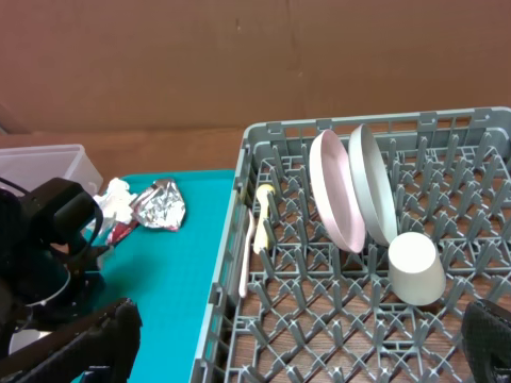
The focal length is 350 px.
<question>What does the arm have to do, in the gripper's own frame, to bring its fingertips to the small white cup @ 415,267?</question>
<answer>137 mm to the right, 186 mm down and 268 mm forward</answer>
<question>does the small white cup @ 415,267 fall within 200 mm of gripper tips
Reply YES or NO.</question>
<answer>NO</answer>
